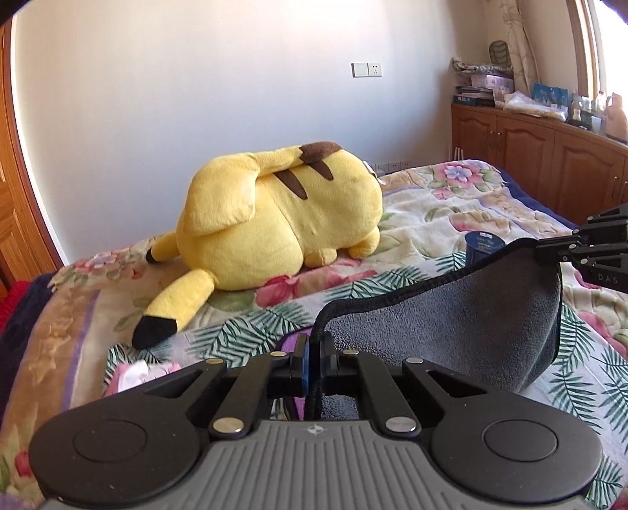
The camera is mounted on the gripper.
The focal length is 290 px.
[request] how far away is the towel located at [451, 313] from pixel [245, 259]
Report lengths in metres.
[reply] 0.332
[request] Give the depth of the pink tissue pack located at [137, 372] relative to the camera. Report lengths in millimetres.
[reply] 232
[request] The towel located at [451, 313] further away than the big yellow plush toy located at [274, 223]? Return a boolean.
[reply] false
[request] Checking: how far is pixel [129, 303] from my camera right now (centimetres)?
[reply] 47.2
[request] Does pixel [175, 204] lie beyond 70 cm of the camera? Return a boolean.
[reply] true
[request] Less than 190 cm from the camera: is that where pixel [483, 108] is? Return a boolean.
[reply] true
